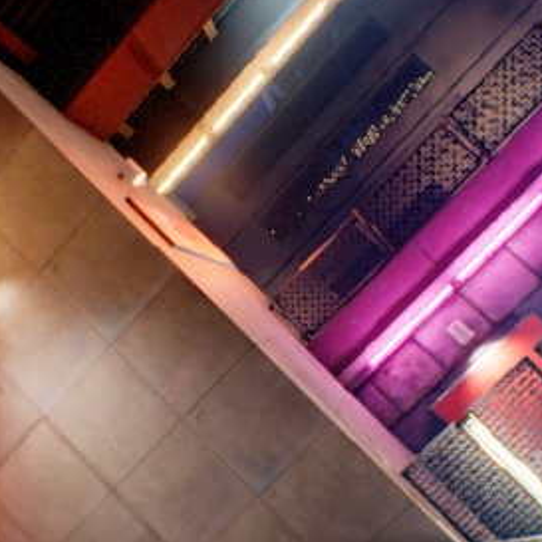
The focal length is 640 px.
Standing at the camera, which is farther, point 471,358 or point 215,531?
point 471,358

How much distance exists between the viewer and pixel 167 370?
8.88 meters

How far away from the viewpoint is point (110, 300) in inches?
358

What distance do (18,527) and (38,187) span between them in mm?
5091

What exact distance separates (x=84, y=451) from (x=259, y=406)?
2719mm

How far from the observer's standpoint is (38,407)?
9.13m

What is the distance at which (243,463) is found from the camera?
28.3 feet

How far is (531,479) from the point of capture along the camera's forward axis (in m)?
8.21

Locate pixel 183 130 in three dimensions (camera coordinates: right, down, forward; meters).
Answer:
(-2.52, -3.82, 18.53)

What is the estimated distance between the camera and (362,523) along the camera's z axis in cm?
831

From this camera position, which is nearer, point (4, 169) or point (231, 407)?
point (231, 407)

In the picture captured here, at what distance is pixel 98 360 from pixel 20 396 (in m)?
1.36

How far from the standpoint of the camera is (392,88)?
115ft

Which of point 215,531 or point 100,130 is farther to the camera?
point 100,130

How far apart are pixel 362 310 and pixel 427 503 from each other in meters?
4.61

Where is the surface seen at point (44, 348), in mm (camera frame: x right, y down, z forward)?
(-3370, 1189, 9189)

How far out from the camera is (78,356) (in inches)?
358

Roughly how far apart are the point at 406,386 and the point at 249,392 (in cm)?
483

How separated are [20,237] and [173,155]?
9.77 metres

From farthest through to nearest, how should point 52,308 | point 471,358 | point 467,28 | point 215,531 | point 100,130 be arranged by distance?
1. point 467,28
2. point 100,130
3. point 471,358
4. point 52,308
5. point 215,531

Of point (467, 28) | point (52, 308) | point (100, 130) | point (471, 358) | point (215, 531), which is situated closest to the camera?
point (215, 531)

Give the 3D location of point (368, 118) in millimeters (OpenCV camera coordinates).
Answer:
(4987, -7709, 35034)

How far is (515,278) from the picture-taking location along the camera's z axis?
12340 millimetres
